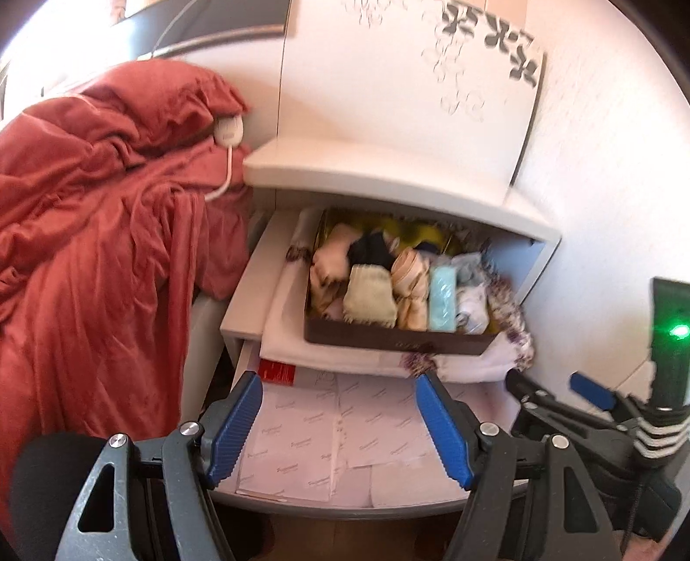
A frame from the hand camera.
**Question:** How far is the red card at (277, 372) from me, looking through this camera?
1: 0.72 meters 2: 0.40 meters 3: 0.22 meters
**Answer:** 2: 0.40 meters

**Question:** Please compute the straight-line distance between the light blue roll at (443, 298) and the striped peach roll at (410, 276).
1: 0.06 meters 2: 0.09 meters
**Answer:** 1: 0.06 meters

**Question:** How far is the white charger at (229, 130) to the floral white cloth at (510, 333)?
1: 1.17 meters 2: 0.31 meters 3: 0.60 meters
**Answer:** 3: 0.60 meters

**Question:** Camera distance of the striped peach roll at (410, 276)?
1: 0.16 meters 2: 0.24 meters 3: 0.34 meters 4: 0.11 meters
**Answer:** 3: 0.34 meters

